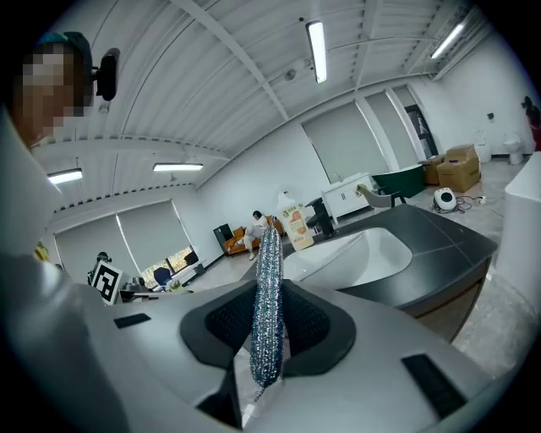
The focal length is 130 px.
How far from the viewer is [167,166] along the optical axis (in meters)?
1.91

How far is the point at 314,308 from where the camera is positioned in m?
0.06

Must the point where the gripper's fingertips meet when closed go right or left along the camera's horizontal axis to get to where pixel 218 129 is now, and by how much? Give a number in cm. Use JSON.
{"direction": "left", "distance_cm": 112.1}

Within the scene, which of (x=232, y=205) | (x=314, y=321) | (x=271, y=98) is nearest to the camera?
(x=314, y=321)

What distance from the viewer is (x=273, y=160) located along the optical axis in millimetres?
3189

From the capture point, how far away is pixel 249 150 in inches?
131.90

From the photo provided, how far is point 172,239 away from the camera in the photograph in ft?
10.35

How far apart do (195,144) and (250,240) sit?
2624mm

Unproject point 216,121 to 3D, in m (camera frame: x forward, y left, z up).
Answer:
(2.050, 1.064, 1.869)

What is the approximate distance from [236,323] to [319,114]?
3.81 m

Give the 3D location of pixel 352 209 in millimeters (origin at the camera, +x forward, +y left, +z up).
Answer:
(2396, -1674, 157)

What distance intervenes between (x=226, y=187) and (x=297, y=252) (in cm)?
380.5

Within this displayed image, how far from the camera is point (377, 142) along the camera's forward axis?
227.6cm

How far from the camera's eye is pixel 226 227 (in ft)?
13.76

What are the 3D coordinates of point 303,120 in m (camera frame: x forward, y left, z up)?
(2.704, -0.792, 2.406)

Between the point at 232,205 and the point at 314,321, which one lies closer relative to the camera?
the point at 314,321

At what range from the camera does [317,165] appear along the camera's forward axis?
2867 mm

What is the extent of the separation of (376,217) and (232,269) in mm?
3084

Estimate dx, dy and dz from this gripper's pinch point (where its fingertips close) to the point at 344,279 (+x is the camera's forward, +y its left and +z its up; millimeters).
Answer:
(160, -183, -98)

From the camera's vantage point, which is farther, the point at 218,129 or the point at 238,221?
the point at 238,221

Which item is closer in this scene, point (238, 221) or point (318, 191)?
point (318, 191)

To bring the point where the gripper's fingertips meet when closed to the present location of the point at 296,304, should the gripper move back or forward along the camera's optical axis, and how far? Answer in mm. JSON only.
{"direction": "back", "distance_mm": 28}

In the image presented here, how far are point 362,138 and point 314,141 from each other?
1171mm

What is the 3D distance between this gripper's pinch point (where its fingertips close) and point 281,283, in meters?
0.02

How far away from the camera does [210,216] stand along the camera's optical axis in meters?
4.34

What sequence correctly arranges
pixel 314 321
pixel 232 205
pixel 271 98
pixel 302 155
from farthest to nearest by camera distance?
1. pixel 232 205
2. pixel 302 155
3. pixel 271 98
4. pixel 314 321

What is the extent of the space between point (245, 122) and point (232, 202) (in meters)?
2.31
